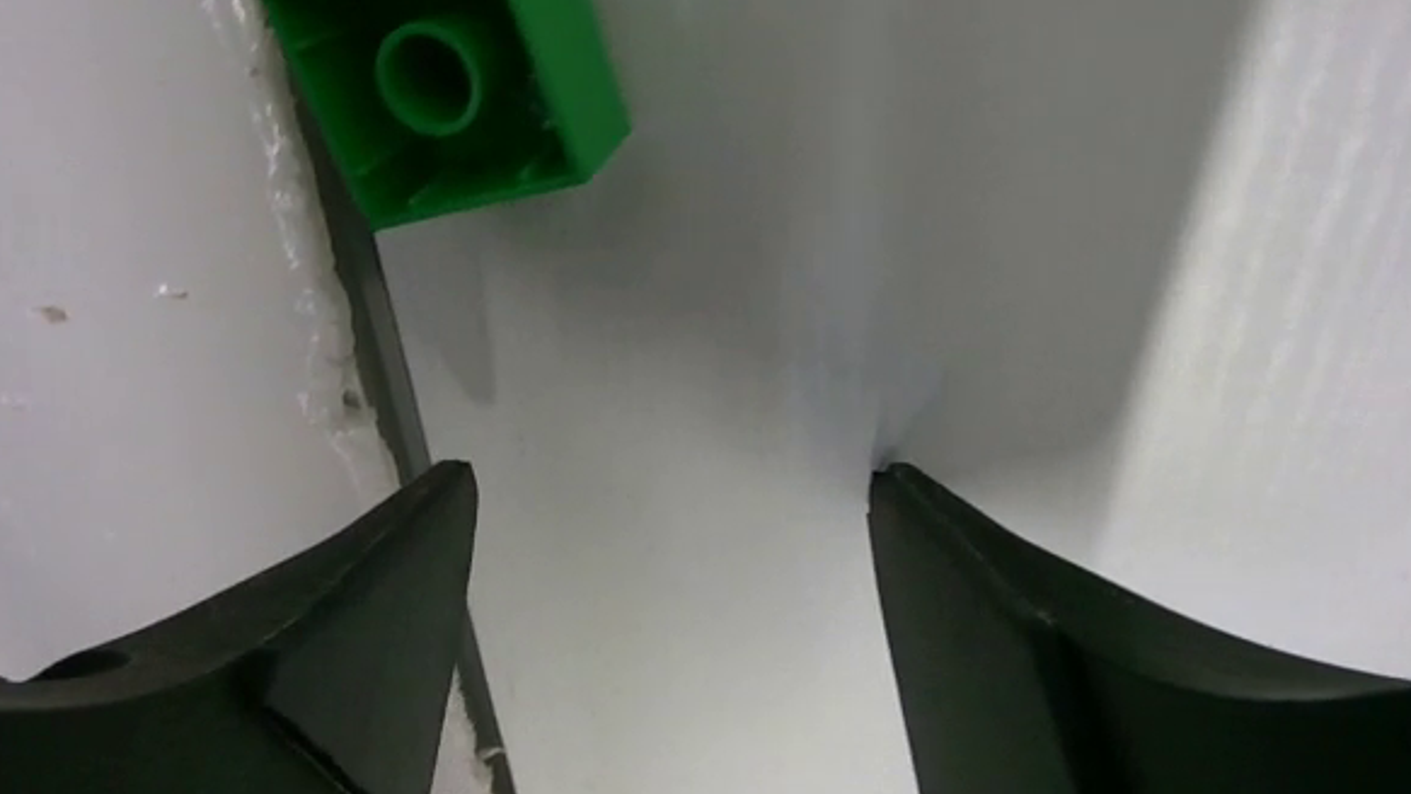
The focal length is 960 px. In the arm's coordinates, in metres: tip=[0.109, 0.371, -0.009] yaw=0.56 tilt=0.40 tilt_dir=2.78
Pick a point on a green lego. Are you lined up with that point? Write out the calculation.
Green lego: pixel (441, 44)
Where the gripper would land: (683, 445)
Offset right in the image ≈ -0.028 m
Offset up in the image ≈ 0.066 m
Image right, in the arm's axes = (cos(yaw), sin(yaw)) = (cos(0.56), sin(0.56)) = (0.847, 0.531)
Image up, in the arm's axes = (-sin(yaw), cos(yaw)) = (-0.531, 0.847)
Move = offset right * image right + offset up * image up = -0.028 * (0.847, 0.531) + 0.066 * (-0.531, 0.847) = (-0.059, 0.041) m
Goal = tip + move = (0.109, 0.371) + (-0.059, 0.041) = (0.050, 0.412) m
Length of the move = sqrt((-0.059)^2 + 0.041^2) = 0.072 m
Lined up (within 0.02 m)? 0.072 >= 0.02, so no
